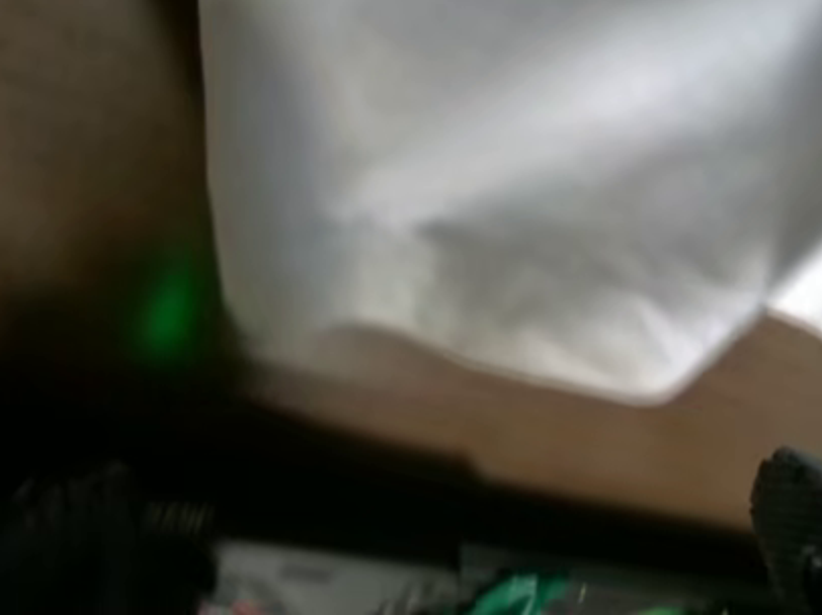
how much do we shift the wrist sideways to center the fingers on the white fabric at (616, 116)
[A] 0.028 metres to the right [B] 0.028 metres to the left
Answer: [A]
Does the robot need to move its hand up or down, as its camera sees things, to point at the white fabric?
[A] down [B] up
Answer: [B]
Give me the range from the camera to the white fabric.
[A] 0.108 metres [B] 0.066 metres [C] 0.178 metres
Answer: [A]
